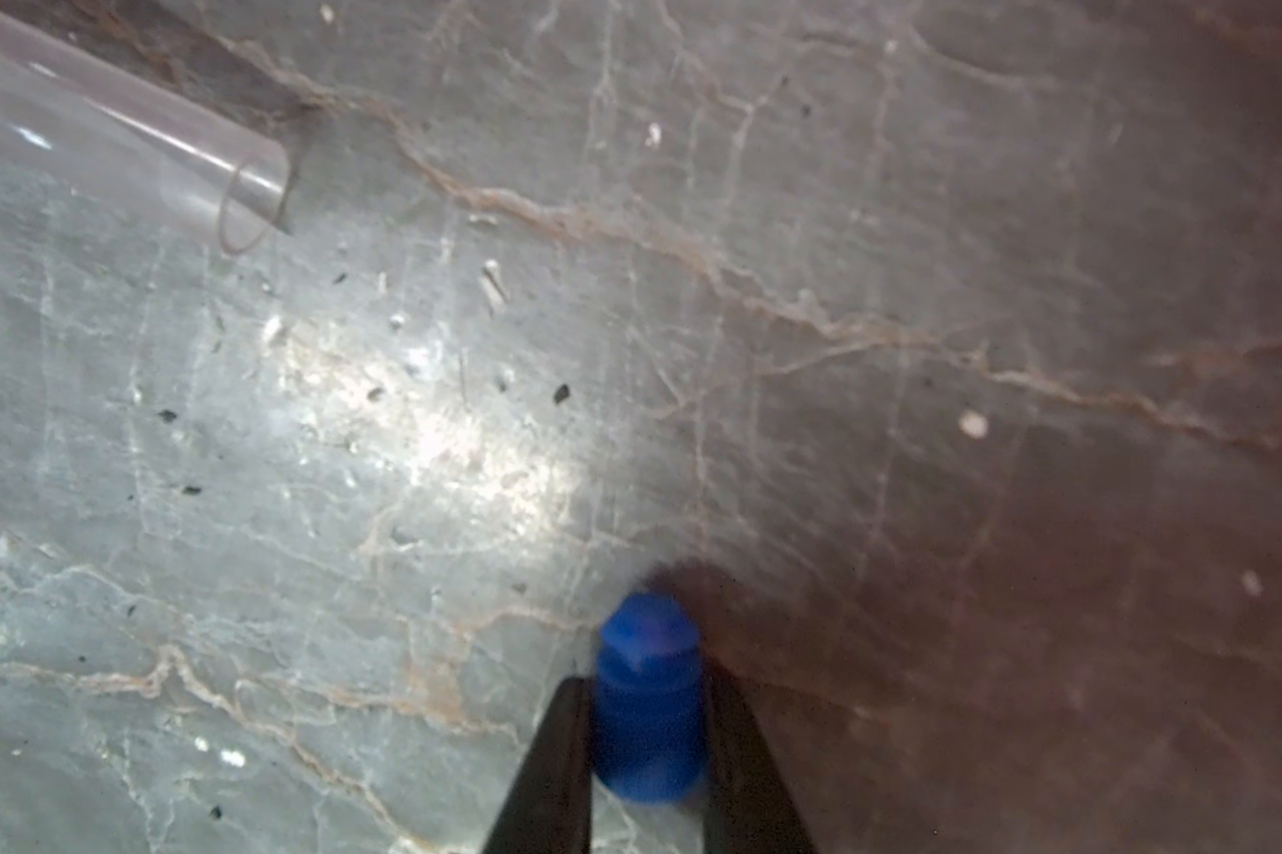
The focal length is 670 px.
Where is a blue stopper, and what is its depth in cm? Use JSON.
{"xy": [646, 749], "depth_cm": 8.7}
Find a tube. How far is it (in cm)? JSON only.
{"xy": [41, 106], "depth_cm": 10.0}
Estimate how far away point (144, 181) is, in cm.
9.9
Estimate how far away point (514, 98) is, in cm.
8.9
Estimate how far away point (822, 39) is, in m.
0.08
